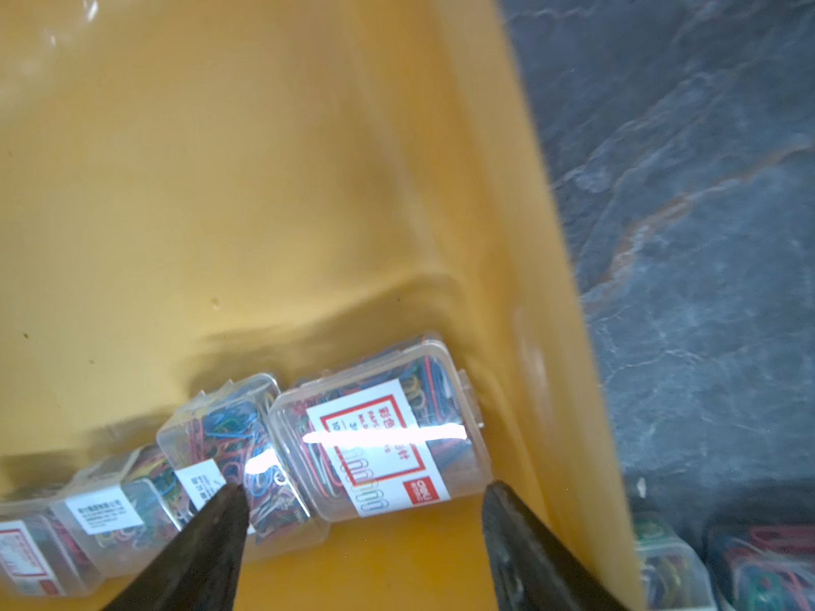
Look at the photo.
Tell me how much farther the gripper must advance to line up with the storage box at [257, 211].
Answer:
66 mm forward.
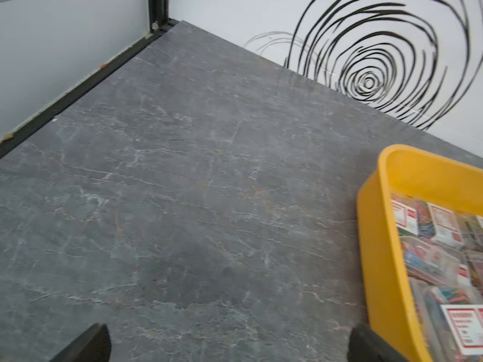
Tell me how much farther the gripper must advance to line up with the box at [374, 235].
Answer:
146 mm forward.
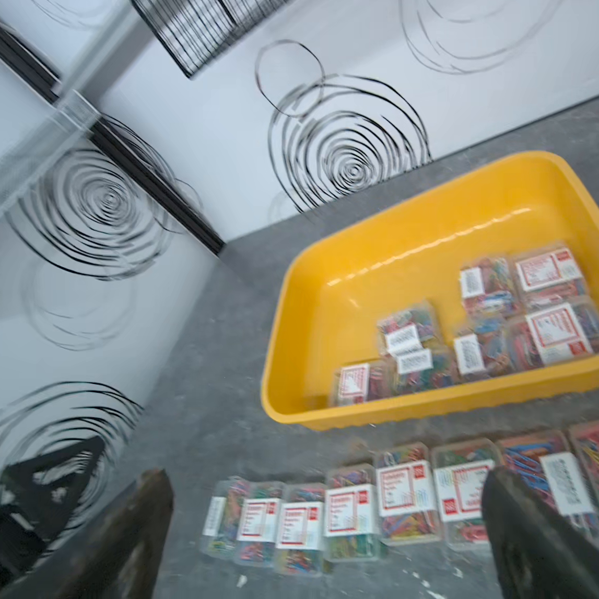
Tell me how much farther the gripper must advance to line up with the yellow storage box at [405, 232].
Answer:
383 mm forward.
